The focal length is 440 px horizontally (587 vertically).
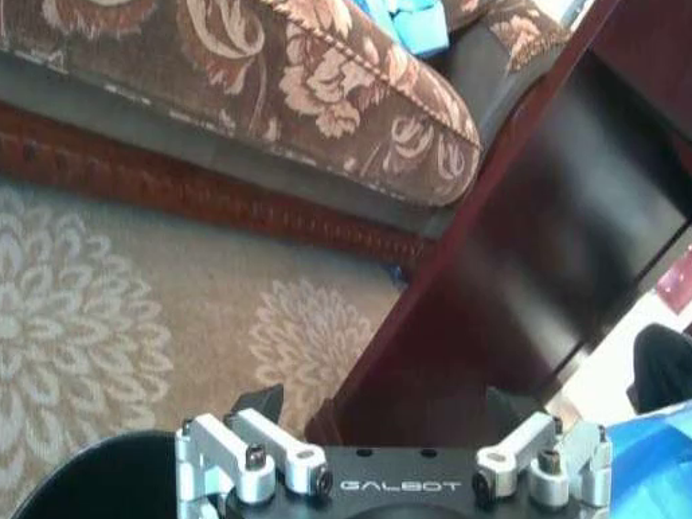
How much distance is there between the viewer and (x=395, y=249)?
4.074 ft

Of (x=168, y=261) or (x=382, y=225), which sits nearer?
(x=168, y=261)

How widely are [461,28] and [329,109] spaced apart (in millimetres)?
649

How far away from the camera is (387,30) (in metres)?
1.02

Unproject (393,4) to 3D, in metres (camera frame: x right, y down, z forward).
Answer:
(0.119, -0.476, 1.080)

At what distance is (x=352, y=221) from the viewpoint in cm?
110.0

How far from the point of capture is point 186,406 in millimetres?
712

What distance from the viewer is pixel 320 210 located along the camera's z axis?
102.7cm

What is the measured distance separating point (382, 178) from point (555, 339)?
58.7 cm

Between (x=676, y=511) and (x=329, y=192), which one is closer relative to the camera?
(x=676, y=511)

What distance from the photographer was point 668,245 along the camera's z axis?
122.1 cm

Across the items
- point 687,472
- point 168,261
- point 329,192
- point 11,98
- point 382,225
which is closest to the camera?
point 687,472

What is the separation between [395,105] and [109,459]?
694mm

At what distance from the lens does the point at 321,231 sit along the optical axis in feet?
3.41

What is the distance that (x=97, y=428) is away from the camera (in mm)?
609

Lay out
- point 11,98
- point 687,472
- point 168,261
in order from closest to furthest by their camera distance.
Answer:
point 687,472, point 11,98, point 168,261

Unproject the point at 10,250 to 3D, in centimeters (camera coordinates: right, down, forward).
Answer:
(-50.6, -1.0, 67.8)

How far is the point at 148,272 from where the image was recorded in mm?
816

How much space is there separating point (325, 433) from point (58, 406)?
1.334 ft

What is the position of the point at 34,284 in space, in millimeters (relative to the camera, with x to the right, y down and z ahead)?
(-466, 28, 673)

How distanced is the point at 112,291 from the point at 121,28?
1.106 feet

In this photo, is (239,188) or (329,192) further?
(329,192)

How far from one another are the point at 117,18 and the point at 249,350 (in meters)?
0.48
